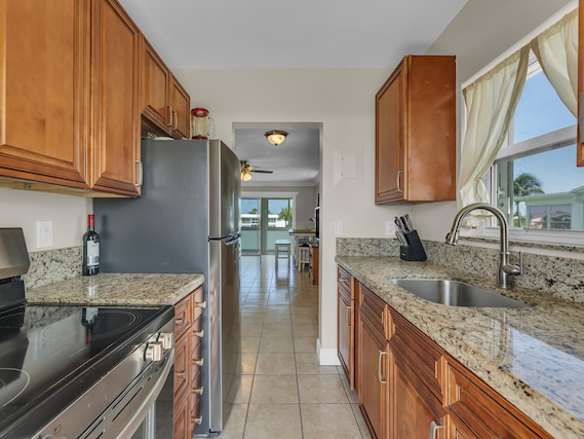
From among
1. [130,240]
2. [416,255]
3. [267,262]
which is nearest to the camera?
[130,240]

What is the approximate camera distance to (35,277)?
48.0 inches

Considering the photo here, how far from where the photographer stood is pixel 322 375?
2268 millimetres

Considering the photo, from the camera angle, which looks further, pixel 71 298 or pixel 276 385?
pixel 276 385

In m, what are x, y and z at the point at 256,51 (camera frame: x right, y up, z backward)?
(-0.28, 1.27, -2.18)

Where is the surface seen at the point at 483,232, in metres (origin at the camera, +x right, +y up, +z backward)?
(1.07, -0.07, -1.65)

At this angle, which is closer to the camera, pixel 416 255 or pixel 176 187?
pixel 176 187

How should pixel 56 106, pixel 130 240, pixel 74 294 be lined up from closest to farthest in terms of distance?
pixel 56 106
pixel 74 294
pixel 130 240

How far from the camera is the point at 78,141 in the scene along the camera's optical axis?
3.50 ft

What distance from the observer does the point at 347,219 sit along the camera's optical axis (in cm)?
247

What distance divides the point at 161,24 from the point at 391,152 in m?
1.76

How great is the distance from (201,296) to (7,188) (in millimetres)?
950

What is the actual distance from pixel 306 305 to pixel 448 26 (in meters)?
3.37

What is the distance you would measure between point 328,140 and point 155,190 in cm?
148

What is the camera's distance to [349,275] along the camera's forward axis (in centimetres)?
200

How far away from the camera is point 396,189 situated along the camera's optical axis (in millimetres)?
1955

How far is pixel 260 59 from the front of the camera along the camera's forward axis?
7.49ft

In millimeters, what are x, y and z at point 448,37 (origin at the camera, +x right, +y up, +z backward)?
(1028, 1202, -1948)

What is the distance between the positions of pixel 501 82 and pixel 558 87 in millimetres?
430

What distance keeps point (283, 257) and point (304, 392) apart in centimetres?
722

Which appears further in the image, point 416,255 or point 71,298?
point 416,255

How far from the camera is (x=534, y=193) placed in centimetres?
140

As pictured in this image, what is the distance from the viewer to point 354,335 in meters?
1.89
